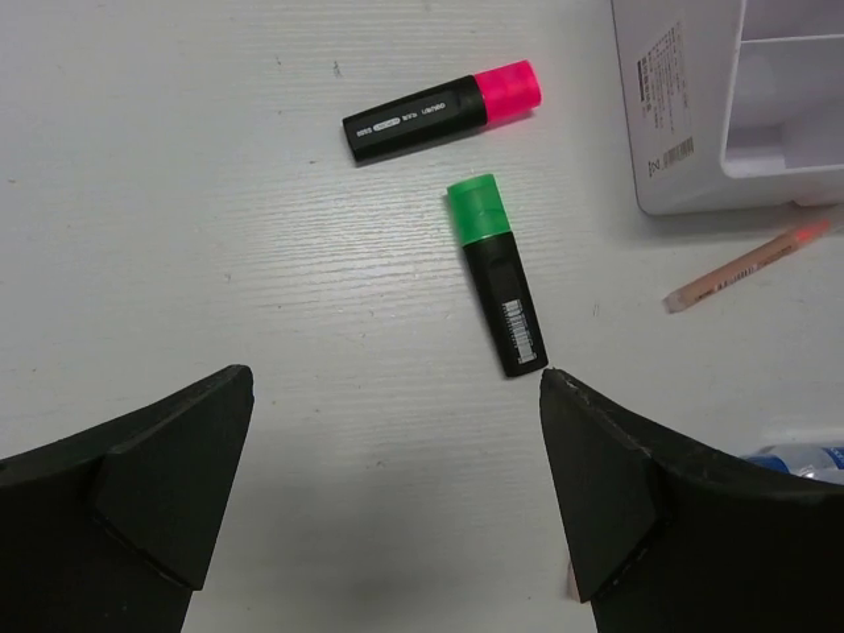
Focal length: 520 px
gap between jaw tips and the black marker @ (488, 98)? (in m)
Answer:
0.184 metres
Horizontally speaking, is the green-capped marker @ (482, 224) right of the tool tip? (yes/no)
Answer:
Yes
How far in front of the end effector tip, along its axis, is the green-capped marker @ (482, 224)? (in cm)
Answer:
12.4 centimetres
